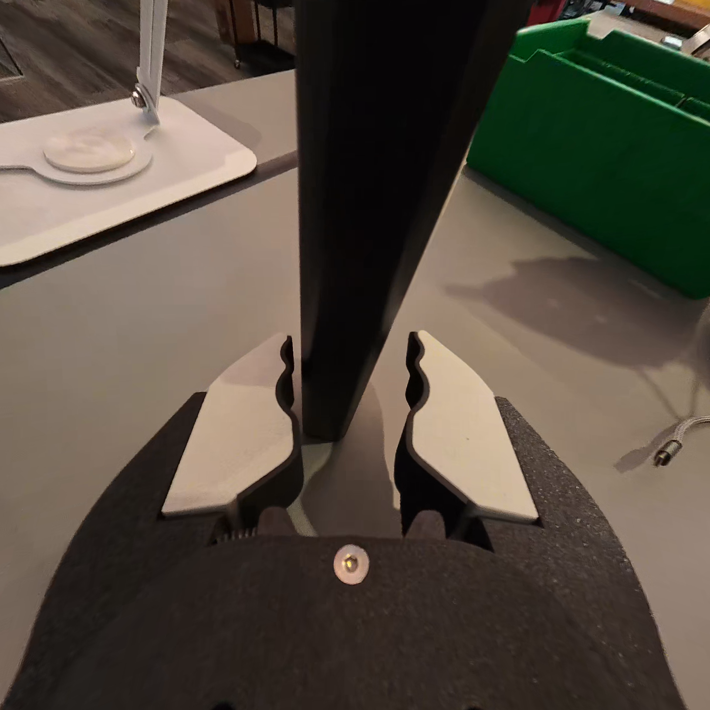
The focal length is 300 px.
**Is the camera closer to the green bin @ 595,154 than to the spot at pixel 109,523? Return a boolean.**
False

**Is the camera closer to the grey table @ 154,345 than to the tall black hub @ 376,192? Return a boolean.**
False

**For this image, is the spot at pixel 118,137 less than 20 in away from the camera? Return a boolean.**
True

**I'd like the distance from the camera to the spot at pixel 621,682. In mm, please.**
39

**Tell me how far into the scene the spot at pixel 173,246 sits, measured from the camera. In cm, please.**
21.8

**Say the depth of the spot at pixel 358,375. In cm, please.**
10.8

